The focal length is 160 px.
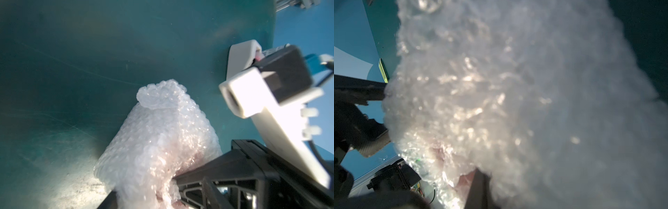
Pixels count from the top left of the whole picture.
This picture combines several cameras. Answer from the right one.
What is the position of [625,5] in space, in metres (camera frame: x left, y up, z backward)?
(-0.063, 0.047, -0.085)

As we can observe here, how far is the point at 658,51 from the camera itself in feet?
0.286

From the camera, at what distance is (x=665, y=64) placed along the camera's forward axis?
89 mm

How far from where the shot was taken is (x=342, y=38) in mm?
406

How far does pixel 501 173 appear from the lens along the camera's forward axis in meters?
0.078

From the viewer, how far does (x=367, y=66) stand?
48.1 cm

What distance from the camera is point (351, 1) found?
38.2cm

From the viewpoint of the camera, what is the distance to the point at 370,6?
351mm

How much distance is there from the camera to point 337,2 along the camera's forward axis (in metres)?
0.366

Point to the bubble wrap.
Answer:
(501, 71)

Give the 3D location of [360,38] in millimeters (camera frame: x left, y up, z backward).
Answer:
(450, 196, -435)
